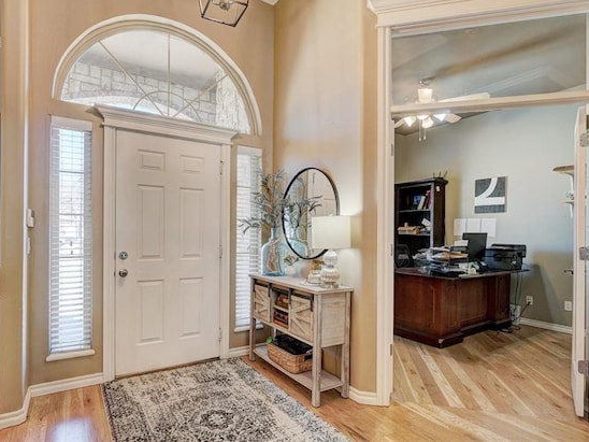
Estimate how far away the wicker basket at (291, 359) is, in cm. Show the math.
Opposite edges: (267, 354), (311, 365)
Actual size ≈ 37.8 cm
Size in the image = √((311 - 267)² + (365 - 354)²) = 45 px
Focal length ≈ 350 px
Distance = focal length × actual size / size in the image = 350 × 37.8 / 45 = 294.0 cm
